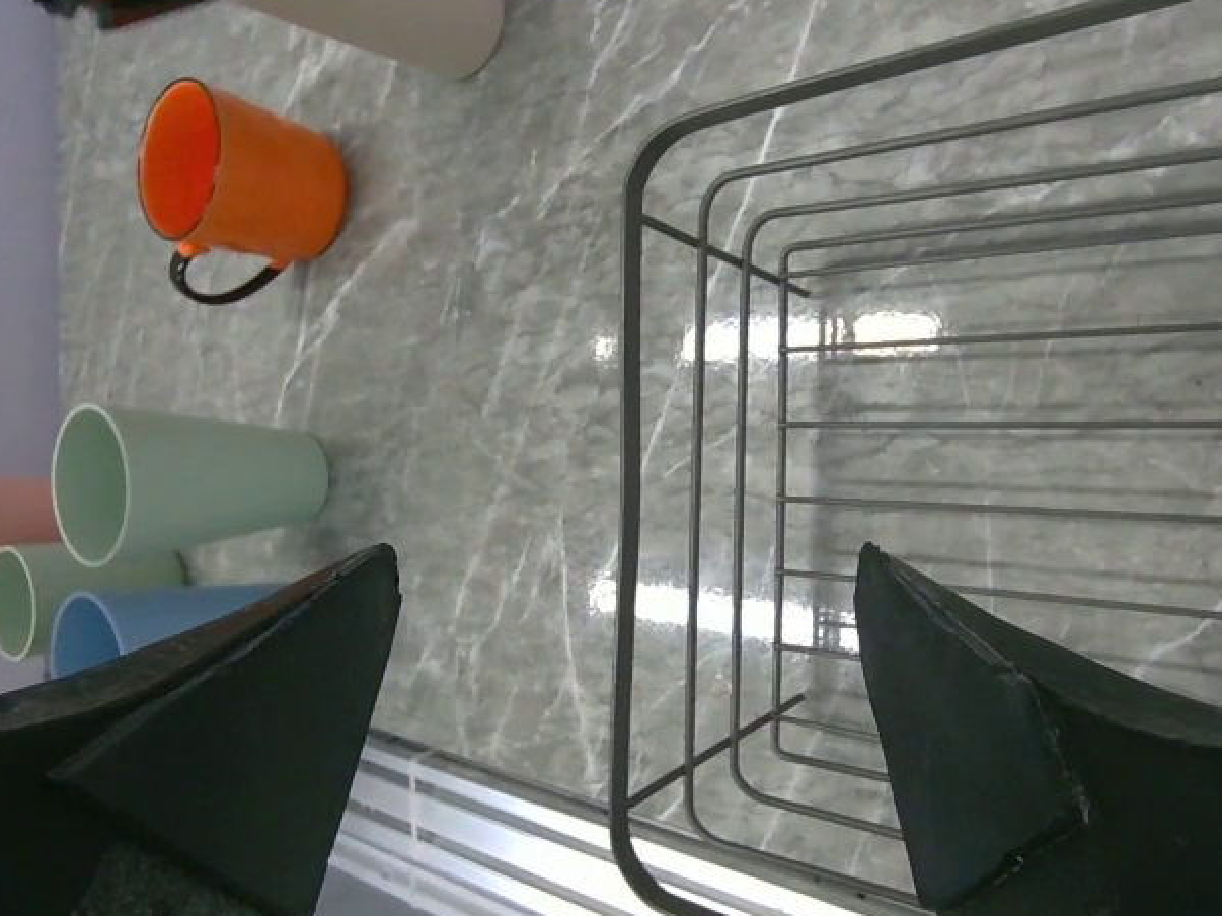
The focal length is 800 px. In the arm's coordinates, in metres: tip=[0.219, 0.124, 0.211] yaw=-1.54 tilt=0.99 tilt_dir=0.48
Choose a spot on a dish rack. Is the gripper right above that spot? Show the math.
Dish rack: at (635, 394)
Going straight down, the gripper lands at: (920, 506)
Error right in the picture ≈ -0.061 m
Error up in the picture ≈ 0.040 m
Picture right, in the arm's axes = (cos(yaw), sin(yaw)) = (cos(-1.54), sin(-1.54)) = (0.031, -1.000)
Picture up, in the arm's axes = (-sin(yaw), cos(yaw)) = (1.000, 0.031)
Move = error right × picture right + error up × picture up = -0.061 × (0.031, -1.000) + 0.040 × (1.000, 0.031) = (0.038, 0.062) m
New position = tip + move = (0.219, 0.124) + (0.038, 0.062) = (0.257, 0.186) m
Distance to move = √(0.038² + 0.062²) = 0.073 m
Lined up (within 0.02 m)? 0.073 ≥ 0.02, so no
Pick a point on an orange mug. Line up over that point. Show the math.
Orange mug: at (238, 171)
Going straight down, the gripper lands at: (920, 506)
Error right in the picture ≈ -0.344 m
Error up in the picture ≈ 0.175 m
Picture right, in the arm's axes = (cos(yaw), sin(yaw)) = (cos(-1.54), sin(-1.54)) = (0.031, -1.000)
Picture up, in the arm's axes = (-sin(yaw), cos(yaw)) = (1.000, 0.031)
Move = error right × picture right + error up × picture up = -0.344 × (0.031, -1.000) + 0.175 × (1.000, 0.031) = (0.164, 0.349) m
New position = tip + move = (0.219, 0.124) + (0.164, 0.349) = (0.383, 0.473) m
Distance to move = √(0.164² + 0.349²) = 0.386 m
Lined up already (within 0.02 m)? 0.386 ≥ 0.02, so no
